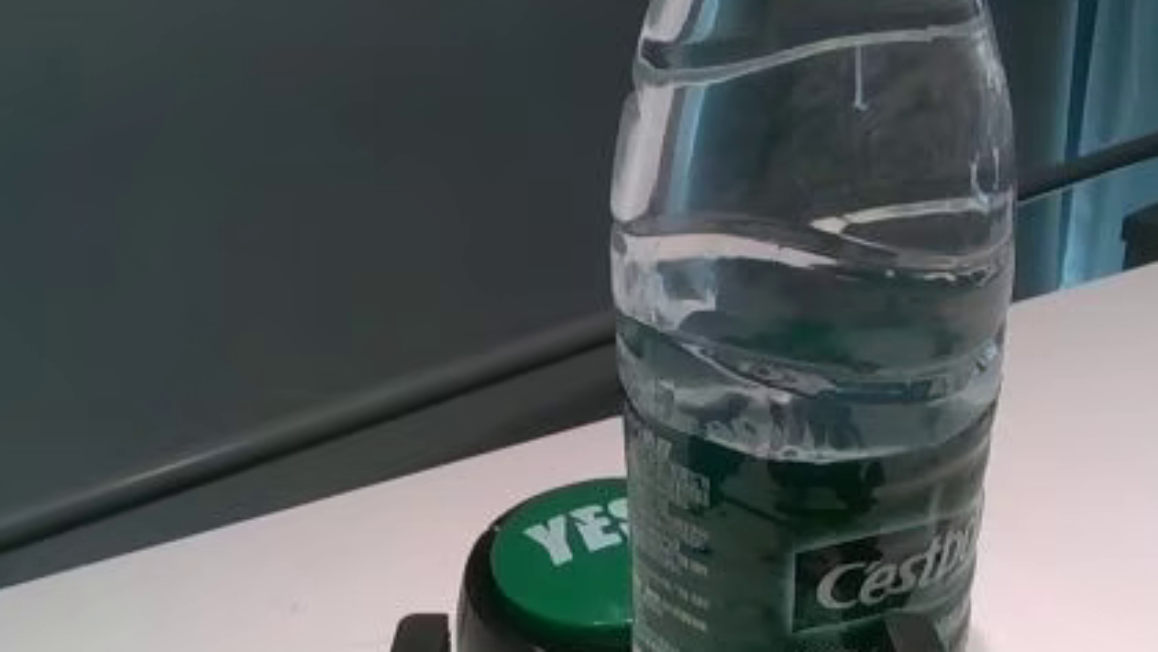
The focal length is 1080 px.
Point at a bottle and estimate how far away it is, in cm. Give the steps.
Pixel: (818, 298)
Endpoints: (611, 276), (1009, 290)
Span in the image = √((1009 − 611)² + (290 − 276)²) = 398 px
Physical span ≈ 5.9 cm
Depth = focal length × physical span ÷ span in the image = 1080 × 5.9 ÷ 398 = 16.0 cm
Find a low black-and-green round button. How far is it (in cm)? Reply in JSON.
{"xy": [551, 570], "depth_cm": 26.6}
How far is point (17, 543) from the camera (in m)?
0.576
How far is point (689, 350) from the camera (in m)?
0.158
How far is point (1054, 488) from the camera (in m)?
0.353
